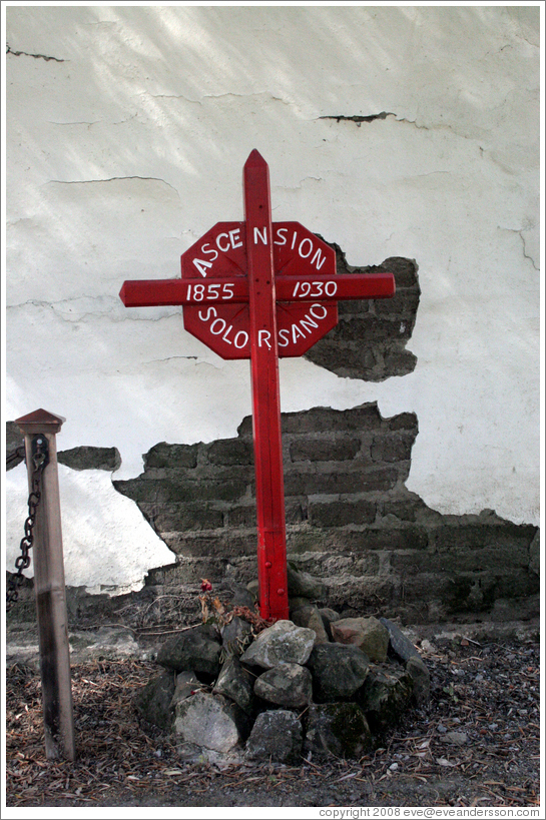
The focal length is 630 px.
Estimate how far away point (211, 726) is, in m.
2.314
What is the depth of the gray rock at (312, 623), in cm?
263.7
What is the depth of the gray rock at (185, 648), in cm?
249.8
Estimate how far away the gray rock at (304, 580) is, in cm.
279.5
